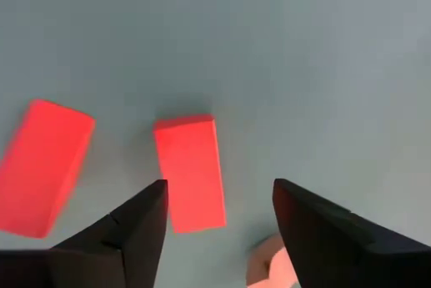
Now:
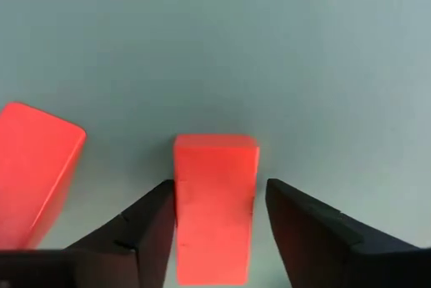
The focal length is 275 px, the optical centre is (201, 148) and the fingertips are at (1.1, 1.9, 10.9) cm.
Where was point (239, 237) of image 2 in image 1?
[214, 192]
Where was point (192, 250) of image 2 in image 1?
[179, 205]
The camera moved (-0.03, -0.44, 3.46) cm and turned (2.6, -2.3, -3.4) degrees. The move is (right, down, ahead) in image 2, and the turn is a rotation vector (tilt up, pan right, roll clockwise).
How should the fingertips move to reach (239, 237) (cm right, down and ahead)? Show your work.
In image 1: (214, 192)
Lens distortion: small
With the camera's turn undone = (214, 192) rotated by (-2.6, 2.3, 3.4) degrees = (222, 206)
Parallax in y = 206 − 237 = -31 px
Pixels from centre = 206 − 148 = 58 px
Depth = (focal length × move down − pixels from centre × move ahead) ÷ parallax = (275 × (-0.44) − 58 × 3.46) ÷ (-31) = (-121 − 200.68) ÷ (-31) = -321.68 ÷ (-31) = 10.4 cm
Right of the camera = (x − centre x) × depth ÷ focal length = (239 − 201) × 10.4 ÷ 275 = 1.4 cm
Down from the camera = (y − centre y) × depth ÷ focal length = (237 − 148) × 10.4 ÷ 275 = 3.4 cm
From the fingertips = (right, down, depth) − fingertips = (1.4, 3.4, 10.4) − (1.1, 1.9, 10.9) = (0.3, 1.5, -0.5) cm
Between the fingers? maybe
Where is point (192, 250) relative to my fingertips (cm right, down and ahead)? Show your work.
In image 1: (179, 205)
Lens distortion: small
With the camera's turn undone = (179, 205) rotated by (-2.6, 2.3, 3.4) degrees = (186, 217)
Parallax in y = 217 − 250 = -33 px
Pixels from centre = 217 − 148 = 69 px
Depth = (focal length × move down − pixels from centre × move ahead) ÷ parallax = (275 × (-0.44) − 69 × 3.46) ÷ (-33) = (-121 − 238.74) ÷ (-33) = -359.74 ÷ (-33) = 10.9 cm
Right of the camera = (x − centre x) × depth ÷ focal length = (192 − 201) × 10.9 ÷ 275 = -0.4 cm
Down from the camera = (y − centre y) × depth ÷ focal length = (250 − 148) × 10.9 ÷ 275 = 4.0 cm
From the fingertips = (right, down, depth) − fingertips = (-0.4, 4.0, 10.9) − (1.1, 1.9, 10.9) = (-1.5, 2.1, 0.0) cm
Between the fingers? no
